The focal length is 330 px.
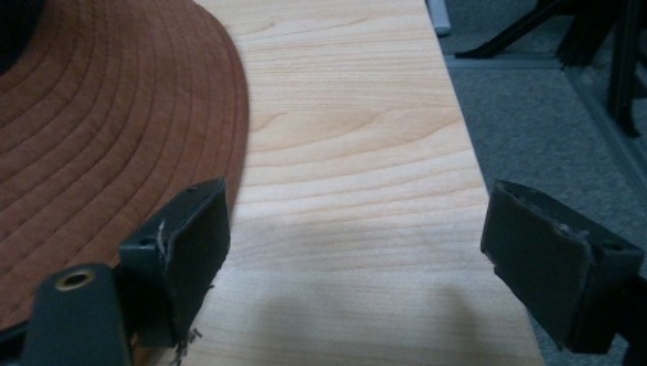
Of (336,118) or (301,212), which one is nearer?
(301,212)

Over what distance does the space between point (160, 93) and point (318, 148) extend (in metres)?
0.082

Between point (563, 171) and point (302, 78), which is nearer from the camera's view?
point (302, 78)

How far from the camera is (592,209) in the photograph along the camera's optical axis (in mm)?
803

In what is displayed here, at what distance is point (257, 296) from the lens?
0.384 feet

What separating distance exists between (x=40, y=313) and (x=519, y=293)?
97 mm

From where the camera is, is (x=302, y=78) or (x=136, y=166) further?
(x=302, y=78)

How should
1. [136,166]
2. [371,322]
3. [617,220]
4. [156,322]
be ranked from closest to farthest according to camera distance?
[156,322], [371,322], [136,166], [617,220]

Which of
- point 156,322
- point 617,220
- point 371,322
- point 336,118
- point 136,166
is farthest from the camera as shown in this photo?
point 617,220

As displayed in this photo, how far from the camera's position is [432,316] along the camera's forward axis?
0.358 feet

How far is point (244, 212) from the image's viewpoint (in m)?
0.139

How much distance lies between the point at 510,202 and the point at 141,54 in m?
0.181

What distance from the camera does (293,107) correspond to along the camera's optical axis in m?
0.178

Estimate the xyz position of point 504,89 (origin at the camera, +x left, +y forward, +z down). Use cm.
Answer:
(-60.4, 109.8, -31.2)

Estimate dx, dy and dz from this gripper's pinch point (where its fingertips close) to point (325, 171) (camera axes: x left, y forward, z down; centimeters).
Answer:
(0.8, 3.7, -1.2)

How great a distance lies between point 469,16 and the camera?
4.630ft

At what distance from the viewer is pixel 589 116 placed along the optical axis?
993 millimetres

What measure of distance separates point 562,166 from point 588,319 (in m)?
1.017

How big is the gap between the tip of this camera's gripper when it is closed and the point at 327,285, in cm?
3.1

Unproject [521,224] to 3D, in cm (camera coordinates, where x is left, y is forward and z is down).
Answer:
(-4.8, 8.0, 1.0)

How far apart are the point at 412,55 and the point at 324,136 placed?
0.274ft

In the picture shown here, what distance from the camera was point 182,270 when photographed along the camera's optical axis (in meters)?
0.069

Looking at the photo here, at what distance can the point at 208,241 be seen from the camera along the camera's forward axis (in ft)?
0.267

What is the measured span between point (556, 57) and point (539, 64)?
8.3 centimetres

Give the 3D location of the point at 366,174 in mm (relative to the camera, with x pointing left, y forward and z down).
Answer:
(-19, 147, -4)

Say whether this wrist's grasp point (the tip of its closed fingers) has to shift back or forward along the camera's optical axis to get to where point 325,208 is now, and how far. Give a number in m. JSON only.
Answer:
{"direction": "forward", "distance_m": 0.026}

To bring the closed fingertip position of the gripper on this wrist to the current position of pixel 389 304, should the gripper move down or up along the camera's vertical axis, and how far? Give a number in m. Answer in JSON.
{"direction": "down", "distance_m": 0.035}
